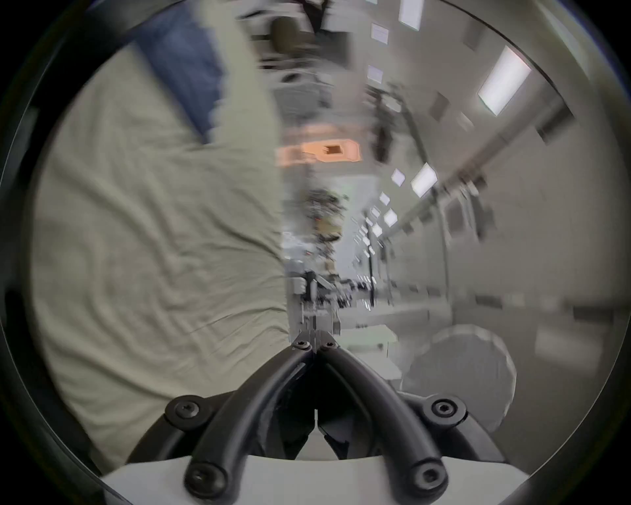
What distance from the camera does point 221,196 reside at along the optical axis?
1.290ft

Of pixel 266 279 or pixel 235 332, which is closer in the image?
pixel 235 332

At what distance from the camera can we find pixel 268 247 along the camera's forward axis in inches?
29.92

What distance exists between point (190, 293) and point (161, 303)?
8.2 cm

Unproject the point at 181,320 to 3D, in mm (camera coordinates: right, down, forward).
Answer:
(-268, 135, 294)

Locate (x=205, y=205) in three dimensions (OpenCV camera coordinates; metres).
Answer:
(-0.233, -0.099, 0.342)

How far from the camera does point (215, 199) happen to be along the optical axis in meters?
0.374

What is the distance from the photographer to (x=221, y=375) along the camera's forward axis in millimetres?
426

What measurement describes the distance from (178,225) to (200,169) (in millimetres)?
122

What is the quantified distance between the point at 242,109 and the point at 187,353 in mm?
611

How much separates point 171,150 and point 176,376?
0.430m

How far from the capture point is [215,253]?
15.80 inches

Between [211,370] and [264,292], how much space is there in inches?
15.93

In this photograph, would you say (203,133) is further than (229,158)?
No

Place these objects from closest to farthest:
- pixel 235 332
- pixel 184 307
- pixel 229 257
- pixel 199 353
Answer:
pixel 184 307
pixel 199 353
pixel 229 257
pixel 235 332

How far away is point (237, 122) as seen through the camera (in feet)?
1.238

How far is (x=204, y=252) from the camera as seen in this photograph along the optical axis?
1.189 ft

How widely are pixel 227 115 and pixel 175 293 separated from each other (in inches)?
16.07

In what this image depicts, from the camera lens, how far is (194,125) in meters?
0.247

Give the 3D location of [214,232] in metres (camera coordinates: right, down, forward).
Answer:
(-0.234, -0.046, 0.391)

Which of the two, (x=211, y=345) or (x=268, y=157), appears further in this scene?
(x=268, y=157)

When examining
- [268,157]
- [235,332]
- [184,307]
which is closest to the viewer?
[184,307]

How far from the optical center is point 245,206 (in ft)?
1.706
